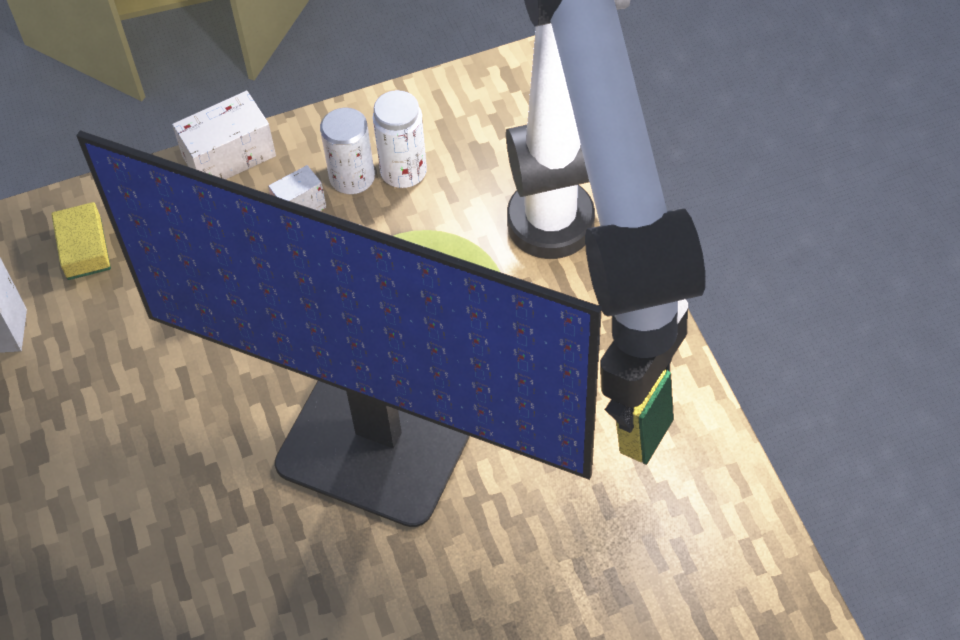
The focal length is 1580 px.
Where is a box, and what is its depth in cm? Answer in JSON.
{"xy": [300, 189], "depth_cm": 220.8}
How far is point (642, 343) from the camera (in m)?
1.691
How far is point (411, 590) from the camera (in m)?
1.949
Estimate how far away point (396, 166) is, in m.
2.230
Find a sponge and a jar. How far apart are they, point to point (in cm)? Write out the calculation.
Sponge: at (80, 241), depth ≈ 219.9 cm
Jar: at (399, 139), depth ≈ 217.8 cm
Offset in the image plane ≈ 46.6 cm
Depth offset = 219.9 − 217.8 = 2.1 cm
Distance = √(offset in the image plane² + depth offset²) = √(46.6² + 2.1²) = 46.6 cm
